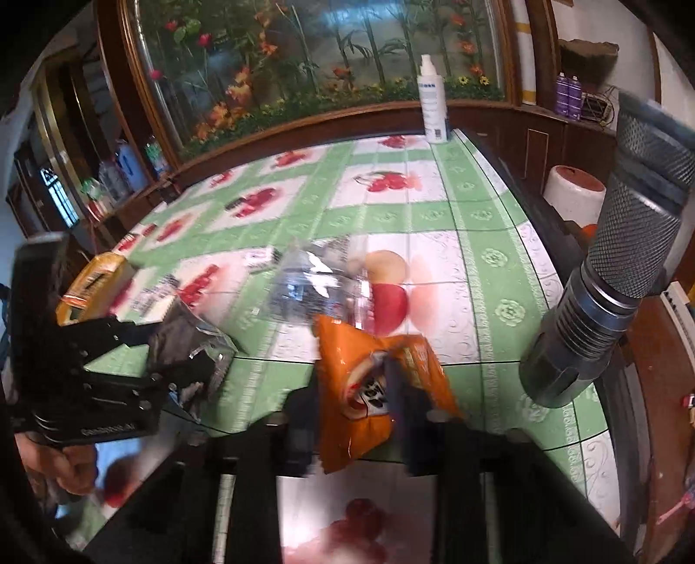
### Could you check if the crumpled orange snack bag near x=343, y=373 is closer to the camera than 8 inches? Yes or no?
Yes.

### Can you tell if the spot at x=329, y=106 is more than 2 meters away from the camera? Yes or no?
No.

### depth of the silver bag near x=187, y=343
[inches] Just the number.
6.4

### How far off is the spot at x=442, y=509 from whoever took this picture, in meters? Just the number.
0.043

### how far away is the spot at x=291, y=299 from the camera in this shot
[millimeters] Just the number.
180

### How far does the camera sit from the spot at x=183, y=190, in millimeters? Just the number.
611

